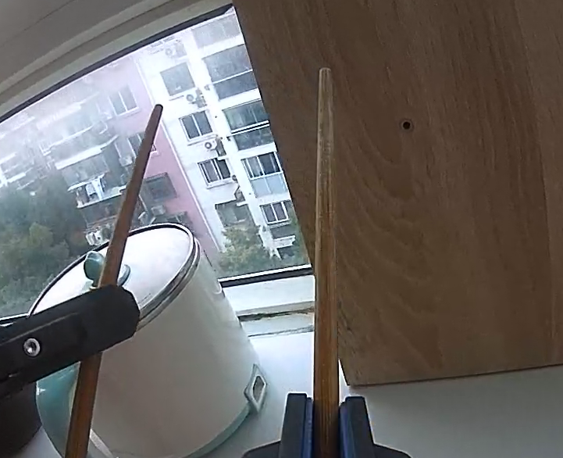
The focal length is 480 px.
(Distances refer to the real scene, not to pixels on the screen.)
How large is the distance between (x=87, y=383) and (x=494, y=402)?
0.307 meters

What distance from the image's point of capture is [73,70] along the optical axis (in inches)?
16.79

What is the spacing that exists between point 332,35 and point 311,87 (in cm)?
3.7

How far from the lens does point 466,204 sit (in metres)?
0.306

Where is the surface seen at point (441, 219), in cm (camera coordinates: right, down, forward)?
(10.9, -0.8, 31.6)

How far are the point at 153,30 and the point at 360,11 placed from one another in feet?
0.669

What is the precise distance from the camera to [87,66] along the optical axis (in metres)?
0.428

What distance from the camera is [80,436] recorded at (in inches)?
5.33

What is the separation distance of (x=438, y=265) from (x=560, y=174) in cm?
10.9

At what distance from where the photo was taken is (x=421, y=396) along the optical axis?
0.361 m

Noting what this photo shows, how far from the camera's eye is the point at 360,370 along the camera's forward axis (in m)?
0.385

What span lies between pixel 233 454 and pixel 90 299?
0.285 m

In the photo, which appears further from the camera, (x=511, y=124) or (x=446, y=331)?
(x=446, y=331)

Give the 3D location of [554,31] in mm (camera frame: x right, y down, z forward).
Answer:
(165, -128, 245)

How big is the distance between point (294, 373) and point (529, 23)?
1.156 feet

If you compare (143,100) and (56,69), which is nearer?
(56,69)

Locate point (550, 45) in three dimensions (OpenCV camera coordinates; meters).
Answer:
(0.163, -0.119, 0.249)

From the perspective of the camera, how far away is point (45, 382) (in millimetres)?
303

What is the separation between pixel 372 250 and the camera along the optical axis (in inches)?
13.39

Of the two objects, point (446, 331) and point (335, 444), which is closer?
point (335, 444)

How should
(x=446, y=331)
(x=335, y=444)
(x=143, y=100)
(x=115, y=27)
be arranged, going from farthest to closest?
(x=143, y=100)
(x=115, y=27)
(x=446, y=331)
(x=335, y=444)

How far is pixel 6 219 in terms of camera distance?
1.965 ft

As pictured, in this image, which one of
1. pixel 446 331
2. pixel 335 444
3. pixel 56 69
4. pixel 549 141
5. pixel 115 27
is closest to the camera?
pixel 335 444
